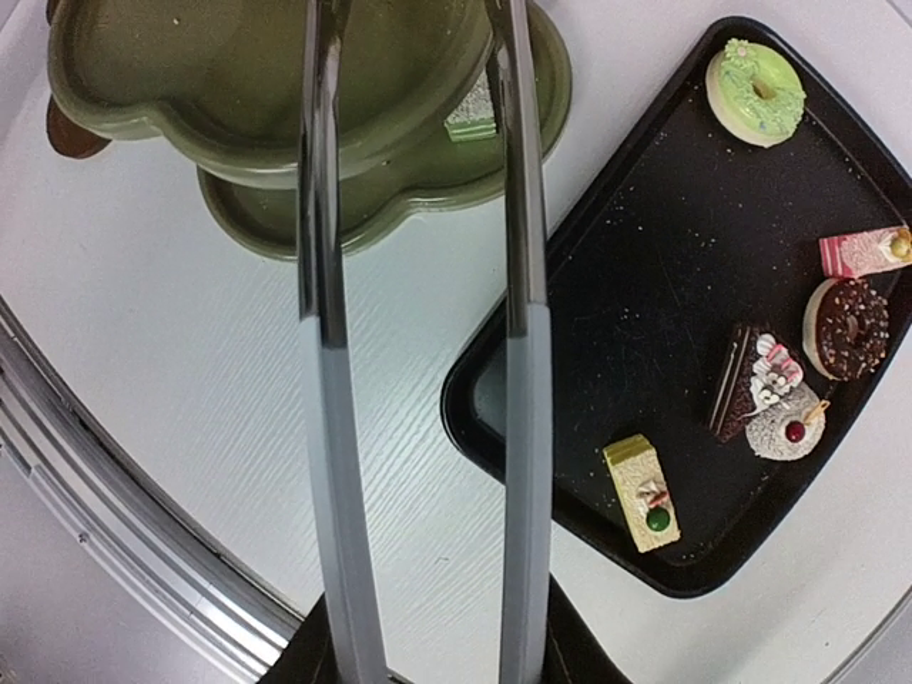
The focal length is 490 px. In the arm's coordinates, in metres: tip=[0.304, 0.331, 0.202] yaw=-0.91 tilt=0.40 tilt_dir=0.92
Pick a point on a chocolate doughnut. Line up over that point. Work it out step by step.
Chocolate doughnut: pixel (847, 319)
Spot straight below the gripper: (480, 403)
Offset right in the picture ≈ 0.240 m
Offset up in the picture ≈ 0.051 m
Picture right, in the arm's axes = (cos(yaw), sin(yaw)) = (cos(-0.91), sin(-0.91)) = (0.614, -0.790)
Picture up, in the arm's axes = (-sin(yaw), cos(yaw)) = (0.790, 0.614)
Move = offset right × picture right + offset up × picture up = 0.240 × (0.614, -0.790) + 0.051 × (0.790, 0.614) = (0.188, -0.158) m
Goal = tip + move = (0.304, 0.331) + (0.188, -0.158) = (0.492, 0.173) m
Length of the move = √(0.188² + (-0.158)²) = 0.246 m
Lined up already (within 0.02 m)? 0.246 ≥ 0.02, so no
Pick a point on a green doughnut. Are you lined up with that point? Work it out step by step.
Green doughnut: pixel (755, 91)
Spot straight below the gripper: (480, 403)
Offset right in the picture ≈ 0.185 m
Offset up in the picture ≈ 0.198 m
Picture right, in the arm's axes = (cos(yaw), sin(yaw)) = (cos(-0.91), sin(-0.91)) = (0.614, -0.790)
Picture up, in the arm's axes = (-sin(yaw), cos(yaw)) = (0.790, 0.614)
Move = offset right × picture right + offset up × picture up = 0.185 × (0.614, -0.790) + 0.198 × (0.790, 0.614) = (0.270, -0.025) m
Goal = tip + move = (0.304, 0.331) + (0.270, -0.025) = (0.574, 0.306) m
Length of the move = √(0.270² + (-0.025)²) = 0.271 m
Lined up (within 0.02 m)? 0.271 ≥ 0.02, so no
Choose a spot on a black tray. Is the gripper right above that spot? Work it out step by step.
Black tray: pixel (688, 241)
Spot straight below the gripper: (480, 403)
Offset right in the picture ≈ 0.132 m
Offset up in the picture ≈ 0.099 m
Picture right, in the arm's axes = (cos(yaw), sin(yaw)) = (cos(-0.91), sin(-0.91)) = (0.614, -0.790)
Picture up, in the arm's axes = (-sin(yaw), cos(yaw)) = (0.790, 0.614)
Move = offset right × picture right + offset up × picture up = 0.132 × (0.614, -0.790) + 0.099 × (0.790, 0.614) = (0.159, -0.043) m
Goal = tip + move = (0.304, 0.331) + (0.159, -0.043) = (0.463, 0.288) m
Length of the move = √(0.159² + (-0.043)²) = 0.165 m
Lined up (within 0.02 m)? 0.165 ≥ 0.02, so no
